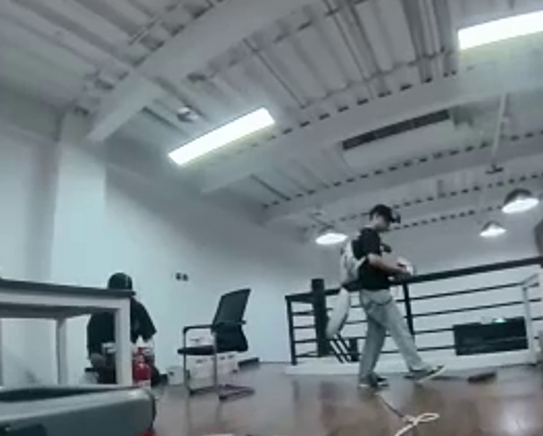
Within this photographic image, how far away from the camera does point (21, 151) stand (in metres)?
2.59

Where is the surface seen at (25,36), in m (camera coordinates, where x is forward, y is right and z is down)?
(2.129, -2.047, -1.664)

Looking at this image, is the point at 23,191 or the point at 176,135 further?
the point at 176,135

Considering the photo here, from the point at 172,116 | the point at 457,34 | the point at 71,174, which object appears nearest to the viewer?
the point at 457,34

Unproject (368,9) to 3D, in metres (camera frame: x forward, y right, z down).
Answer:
(2.461, 0.823, -1.807)

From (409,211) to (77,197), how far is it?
5907 millimetres

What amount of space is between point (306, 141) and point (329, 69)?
3.221 feet

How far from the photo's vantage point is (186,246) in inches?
167.88

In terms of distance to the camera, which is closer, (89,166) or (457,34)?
(457,34)

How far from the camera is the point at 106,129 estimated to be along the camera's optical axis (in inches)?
117.60

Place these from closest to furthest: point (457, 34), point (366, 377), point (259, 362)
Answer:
point (457, 34), point (366, 377), point (259, 362)

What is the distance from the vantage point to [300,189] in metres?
5.63

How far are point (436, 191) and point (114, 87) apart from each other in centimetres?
572.2

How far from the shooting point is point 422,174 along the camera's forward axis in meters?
4.89

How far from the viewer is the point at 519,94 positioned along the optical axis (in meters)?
3.30

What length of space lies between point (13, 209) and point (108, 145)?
1434mm

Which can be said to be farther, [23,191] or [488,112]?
[488,112]

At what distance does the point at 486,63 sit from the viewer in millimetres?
2931

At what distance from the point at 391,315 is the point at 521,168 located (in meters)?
4.73

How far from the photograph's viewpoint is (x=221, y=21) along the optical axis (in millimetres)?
2221

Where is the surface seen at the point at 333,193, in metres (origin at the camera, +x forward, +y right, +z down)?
(5.543, 1.098, -0.453)

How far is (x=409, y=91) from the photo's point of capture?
334.5cm

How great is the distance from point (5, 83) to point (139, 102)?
148.1 centimetres
